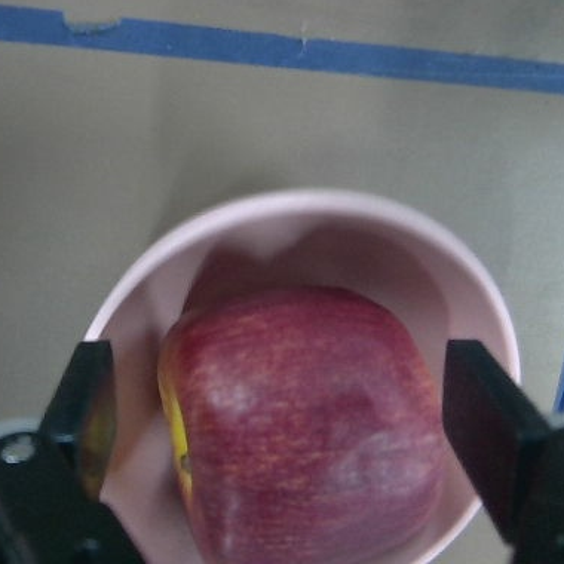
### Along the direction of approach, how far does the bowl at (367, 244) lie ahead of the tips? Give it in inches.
2.2 in

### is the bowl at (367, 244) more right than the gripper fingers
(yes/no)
Yes

